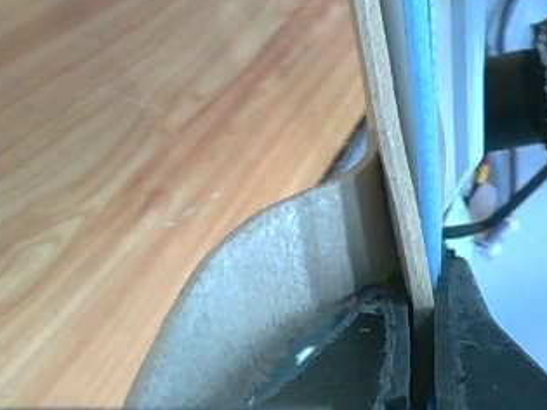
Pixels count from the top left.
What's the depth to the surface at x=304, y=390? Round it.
About 0.08 m from the camera.
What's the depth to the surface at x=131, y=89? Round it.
About 0.28 m from the camera.
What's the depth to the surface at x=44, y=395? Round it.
About 0.24 m from the camera.
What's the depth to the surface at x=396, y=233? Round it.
About 0.11 m from the camera.
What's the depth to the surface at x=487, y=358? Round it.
About 0.09 m from the camera.
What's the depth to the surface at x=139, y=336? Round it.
About 0.27 m from the camera.
